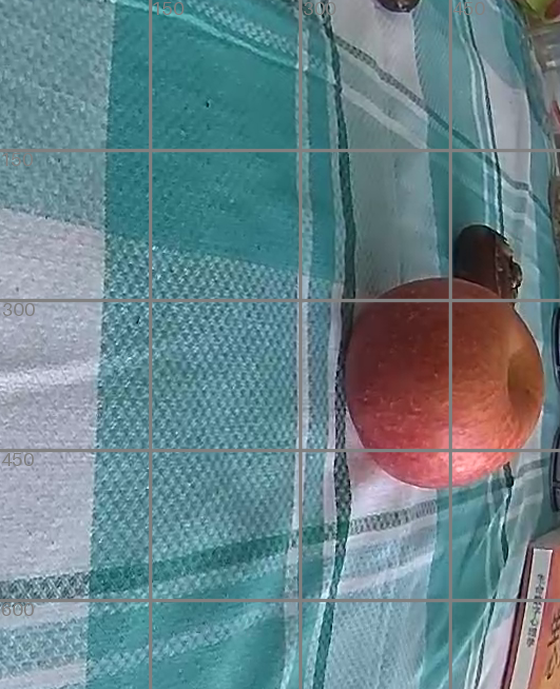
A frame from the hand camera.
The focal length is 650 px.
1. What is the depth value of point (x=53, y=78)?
Approx. 12.9 cm.
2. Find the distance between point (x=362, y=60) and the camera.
Approx. 24.3 cm.
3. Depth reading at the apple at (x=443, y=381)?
Approx. 18.1 cm.
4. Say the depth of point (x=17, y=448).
Approx. 12.0 cm.
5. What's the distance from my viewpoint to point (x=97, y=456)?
Approx. 13.5 cm.
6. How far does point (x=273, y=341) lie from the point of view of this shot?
Approx. 18.5 cm.
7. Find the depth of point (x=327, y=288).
Approx. 20.6 cm.
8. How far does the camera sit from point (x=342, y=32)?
Approx. 23.5 cm.
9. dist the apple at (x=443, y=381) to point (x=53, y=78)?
Approx. 12.9 cm.
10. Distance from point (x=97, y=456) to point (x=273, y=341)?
Approx. 6.7 cm.
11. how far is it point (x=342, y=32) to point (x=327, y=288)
Approx. 10.8 cm.
